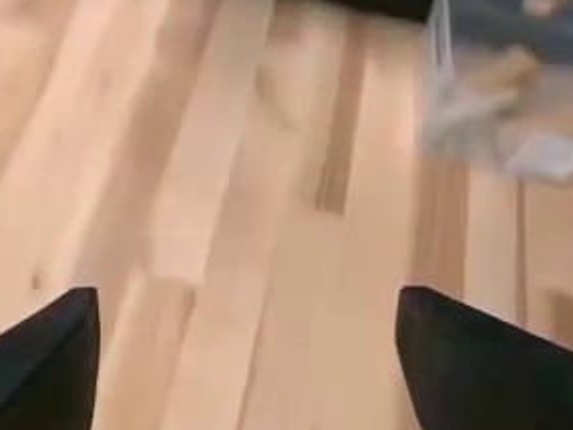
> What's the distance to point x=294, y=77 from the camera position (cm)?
approx. 55 cm
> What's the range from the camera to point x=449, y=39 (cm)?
approx. 50 cm
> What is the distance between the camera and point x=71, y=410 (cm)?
approx. 9 cm
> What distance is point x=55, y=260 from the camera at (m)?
approx. 0.42 m
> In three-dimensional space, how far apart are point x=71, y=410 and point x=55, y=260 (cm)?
approx. 36 cm
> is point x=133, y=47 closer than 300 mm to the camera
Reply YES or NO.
NO
